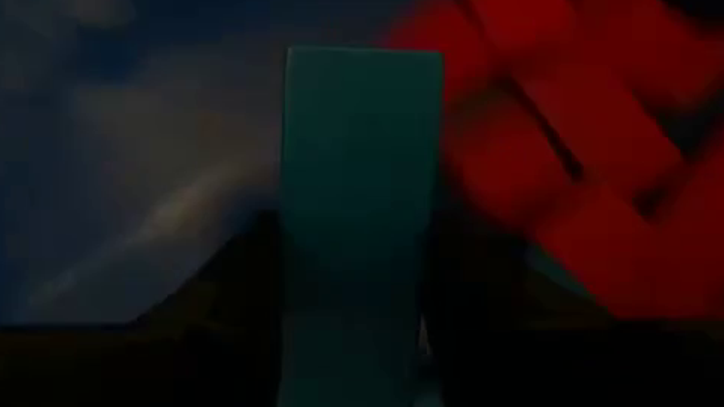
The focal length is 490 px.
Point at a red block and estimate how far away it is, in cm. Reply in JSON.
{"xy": [623, 151], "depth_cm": 16.1}
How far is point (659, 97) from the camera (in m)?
0.162
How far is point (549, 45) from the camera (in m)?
0.166
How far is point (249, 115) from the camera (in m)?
0.200
